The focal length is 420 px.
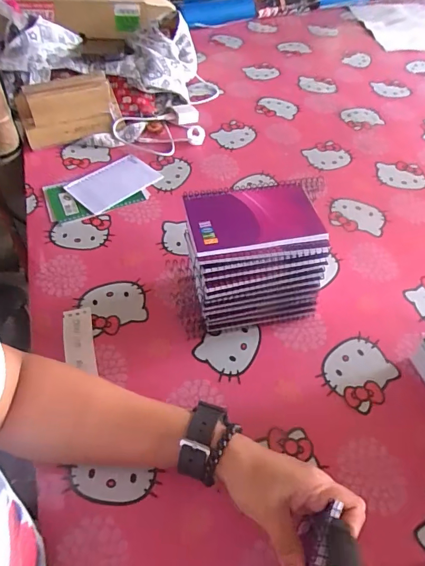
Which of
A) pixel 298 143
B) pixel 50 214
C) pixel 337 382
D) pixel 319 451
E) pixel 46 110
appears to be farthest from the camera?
pixel 298 143

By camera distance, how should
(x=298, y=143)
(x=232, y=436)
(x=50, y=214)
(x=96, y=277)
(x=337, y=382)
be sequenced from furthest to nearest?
(x=298, y=143) → (x=50, y=214) → (x=96, y=277) → (x=337, y=382) → (x=232, y=436)

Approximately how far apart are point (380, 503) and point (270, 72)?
82.8cm

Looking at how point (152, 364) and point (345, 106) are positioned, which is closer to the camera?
point (152, 364)

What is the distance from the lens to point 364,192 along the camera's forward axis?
65.4 cm

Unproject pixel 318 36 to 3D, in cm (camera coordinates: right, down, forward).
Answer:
(26.6, -62.3, 105.1)

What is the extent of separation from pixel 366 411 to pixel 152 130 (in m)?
0.563

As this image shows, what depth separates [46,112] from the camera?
662 millimetres

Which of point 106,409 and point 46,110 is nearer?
point 106,409

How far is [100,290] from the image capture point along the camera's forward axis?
1.690 feet

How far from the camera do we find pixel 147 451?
0.353 m

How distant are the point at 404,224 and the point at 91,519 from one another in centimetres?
54.3

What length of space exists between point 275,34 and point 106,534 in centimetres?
111.0

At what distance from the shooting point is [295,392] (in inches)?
17.31

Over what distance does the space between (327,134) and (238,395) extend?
521mm

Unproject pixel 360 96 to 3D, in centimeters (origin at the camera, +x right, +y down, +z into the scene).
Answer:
(29.3, -37.0, 82.5)

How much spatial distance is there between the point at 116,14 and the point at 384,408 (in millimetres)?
873

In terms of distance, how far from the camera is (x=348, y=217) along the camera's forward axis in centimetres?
61.4

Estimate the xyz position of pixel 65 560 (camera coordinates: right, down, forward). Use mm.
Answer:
(-122, 231, 347)

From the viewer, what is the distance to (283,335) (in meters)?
0.487

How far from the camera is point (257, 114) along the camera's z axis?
787 millimetres

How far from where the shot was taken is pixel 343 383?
0.450 metres

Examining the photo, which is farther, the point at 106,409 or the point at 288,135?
the point at 288,135
